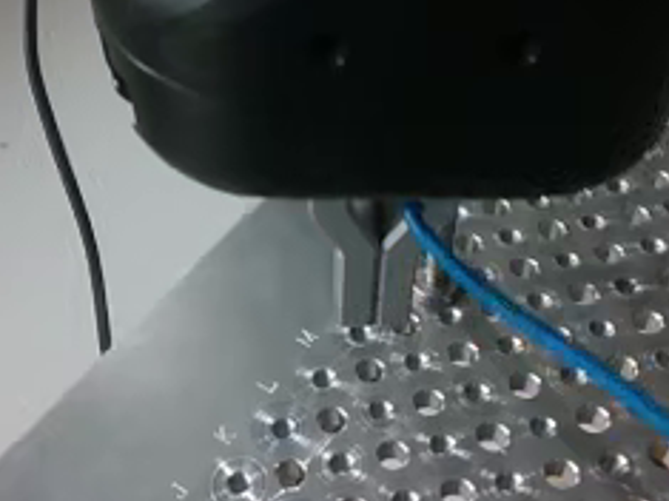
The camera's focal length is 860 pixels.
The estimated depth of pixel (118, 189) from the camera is 1316 millimeters.
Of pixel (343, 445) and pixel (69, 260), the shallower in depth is pixel (343, 445).
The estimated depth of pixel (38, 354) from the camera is 1110 millimeters.
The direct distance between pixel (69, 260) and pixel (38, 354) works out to 160 millimeters.
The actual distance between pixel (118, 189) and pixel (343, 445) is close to 1136 millimeters.
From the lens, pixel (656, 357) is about 256 millimeters away.
